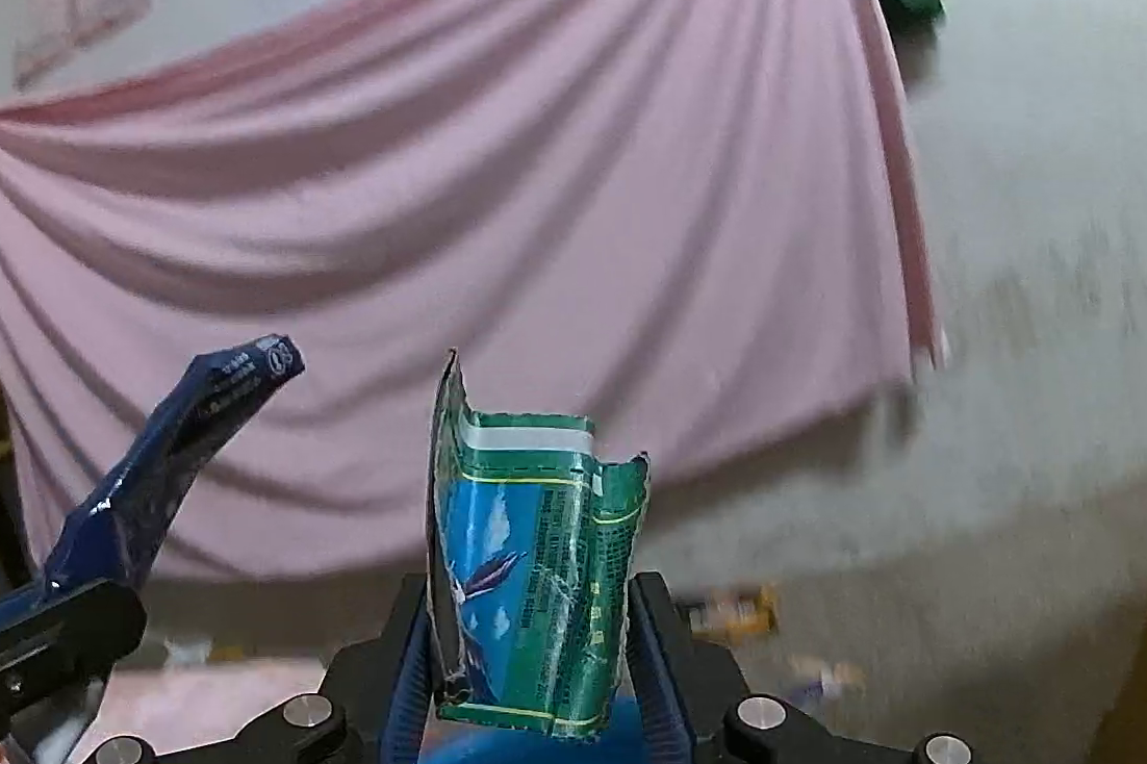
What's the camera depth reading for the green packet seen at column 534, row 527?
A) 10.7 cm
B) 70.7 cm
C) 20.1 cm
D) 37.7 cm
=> A
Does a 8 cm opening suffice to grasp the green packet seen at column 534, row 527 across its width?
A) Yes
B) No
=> A
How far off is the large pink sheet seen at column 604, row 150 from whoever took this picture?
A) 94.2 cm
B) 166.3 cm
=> A
